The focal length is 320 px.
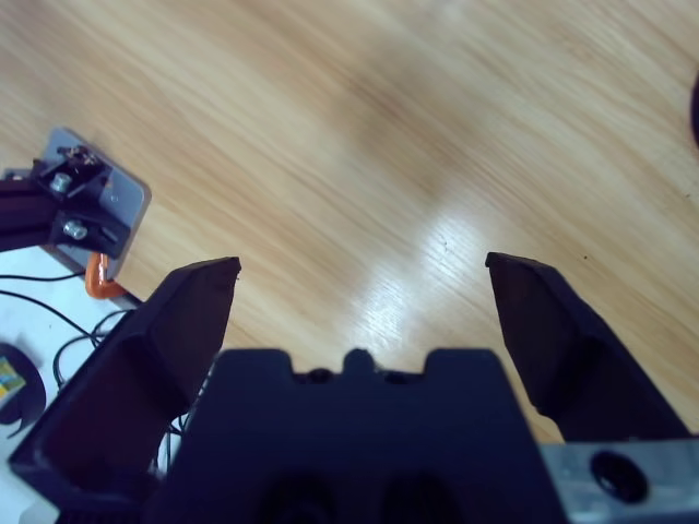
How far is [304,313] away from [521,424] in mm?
271

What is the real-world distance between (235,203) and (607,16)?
315 mm

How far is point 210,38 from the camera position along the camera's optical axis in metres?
0.259

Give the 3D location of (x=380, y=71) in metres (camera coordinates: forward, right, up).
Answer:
(0.247, 0.017, 0.156)

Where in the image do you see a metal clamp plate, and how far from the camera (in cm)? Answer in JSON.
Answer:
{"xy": [76, 207], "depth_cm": 27.9}

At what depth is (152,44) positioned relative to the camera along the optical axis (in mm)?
267

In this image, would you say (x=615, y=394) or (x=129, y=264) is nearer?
(x=615, y=394)

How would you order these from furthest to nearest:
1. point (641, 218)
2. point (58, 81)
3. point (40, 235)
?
point (58, 81) > point (40, 235) > point (641, 218)

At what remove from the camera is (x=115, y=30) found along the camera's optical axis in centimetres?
26.8

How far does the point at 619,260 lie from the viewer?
0.833ft

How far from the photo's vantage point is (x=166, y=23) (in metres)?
0.261

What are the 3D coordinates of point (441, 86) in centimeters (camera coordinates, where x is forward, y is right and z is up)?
(24.3, 6.3, 14.2)

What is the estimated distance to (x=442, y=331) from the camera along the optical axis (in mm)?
292

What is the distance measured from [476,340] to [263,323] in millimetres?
201

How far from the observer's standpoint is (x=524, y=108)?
9.38 inches

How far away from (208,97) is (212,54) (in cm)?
3.3

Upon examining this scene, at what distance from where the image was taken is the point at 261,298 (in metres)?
0.312

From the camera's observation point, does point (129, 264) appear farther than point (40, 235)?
Yes
